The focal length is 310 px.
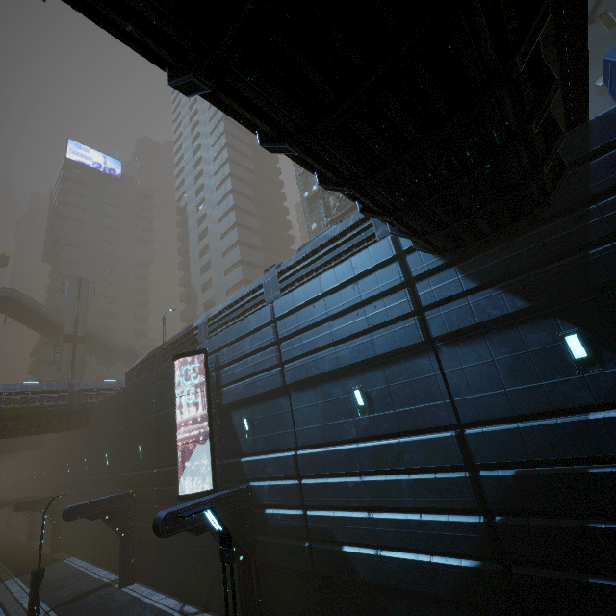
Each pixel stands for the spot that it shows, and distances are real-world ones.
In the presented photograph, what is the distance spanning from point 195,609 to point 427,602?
1181 centimetres

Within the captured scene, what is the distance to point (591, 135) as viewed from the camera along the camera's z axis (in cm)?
681

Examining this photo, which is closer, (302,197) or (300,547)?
(300,547)

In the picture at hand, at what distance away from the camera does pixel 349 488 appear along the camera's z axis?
956 cm

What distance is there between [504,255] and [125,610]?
22489 millimetres

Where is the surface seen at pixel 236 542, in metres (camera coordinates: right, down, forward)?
(-2.68, 8.76, 11.52)

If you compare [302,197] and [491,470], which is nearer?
[491,470]

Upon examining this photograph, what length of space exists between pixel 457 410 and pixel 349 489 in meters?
4.23

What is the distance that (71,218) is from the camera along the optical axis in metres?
57.5

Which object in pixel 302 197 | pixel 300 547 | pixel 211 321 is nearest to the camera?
pixel 300 547

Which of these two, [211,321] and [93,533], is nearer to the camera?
[211,321]

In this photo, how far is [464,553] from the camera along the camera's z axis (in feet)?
24.0

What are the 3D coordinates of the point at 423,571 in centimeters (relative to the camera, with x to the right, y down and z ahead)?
(293, 671, 785)

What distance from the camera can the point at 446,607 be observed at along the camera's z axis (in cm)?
758

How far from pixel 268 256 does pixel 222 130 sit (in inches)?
898

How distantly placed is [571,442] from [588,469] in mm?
522

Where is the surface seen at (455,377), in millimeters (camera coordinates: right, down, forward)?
(3920, 1851, 8172)

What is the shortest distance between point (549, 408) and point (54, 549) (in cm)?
4146

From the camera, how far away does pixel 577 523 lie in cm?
612

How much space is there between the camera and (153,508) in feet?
58.4

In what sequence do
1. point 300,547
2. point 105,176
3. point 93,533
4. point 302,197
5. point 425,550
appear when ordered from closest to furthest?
point 425,550 → point 300,547 → point 93,533 → point 302,197 → point 105,176

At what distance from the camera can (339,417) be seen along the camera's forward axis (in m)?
10.4

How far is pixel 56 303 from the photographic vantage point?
50.5 meters
